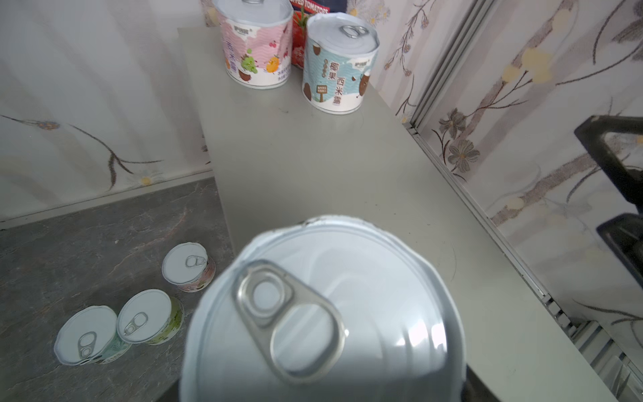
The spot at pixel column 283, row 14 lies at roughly 0.22m from the camera.
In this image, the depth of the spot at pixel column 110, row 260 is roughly 0.45m.
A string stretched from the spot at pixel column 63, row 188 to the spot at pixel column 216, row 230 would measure 0.32m.
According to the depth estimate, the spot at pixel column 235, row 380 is 0.06m from the camera.
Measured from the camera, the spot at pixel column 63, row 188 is 0.48m away.
